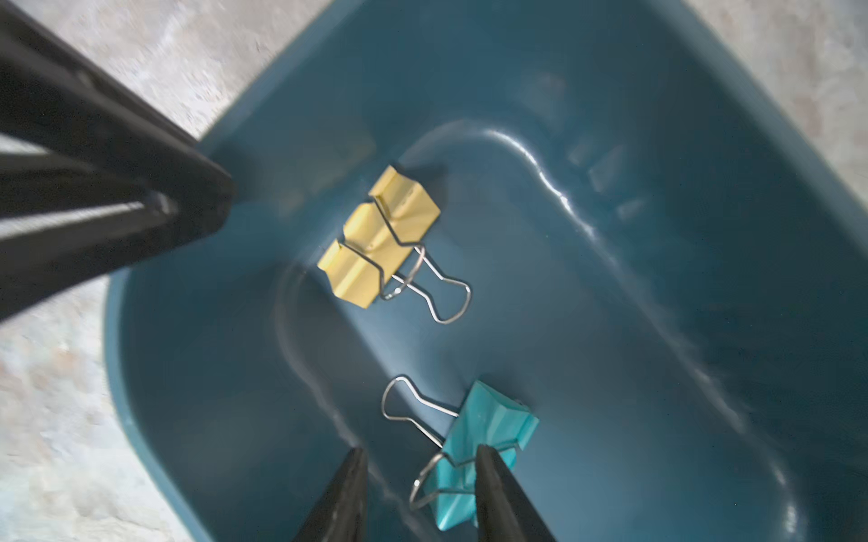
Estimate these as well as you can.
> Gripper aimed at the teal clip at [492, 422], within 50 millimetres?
Yes.
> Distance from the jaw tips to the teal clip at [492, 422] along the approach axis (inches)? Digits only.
1.0
